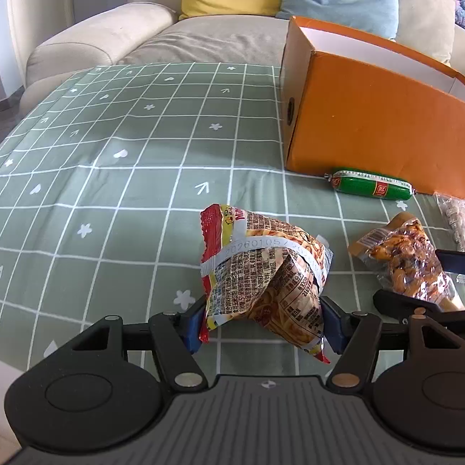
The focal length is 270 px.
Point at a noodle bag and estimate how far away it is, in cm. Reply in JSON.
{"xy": [263, 283], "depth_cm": 11.9}
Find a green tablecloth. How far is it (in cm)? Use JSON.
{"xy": [124, 186], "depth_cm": 20.9}
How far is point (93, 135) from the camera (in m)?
0.25
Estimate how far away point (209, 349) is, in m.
0.15
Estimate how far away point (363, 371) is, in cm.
6.2
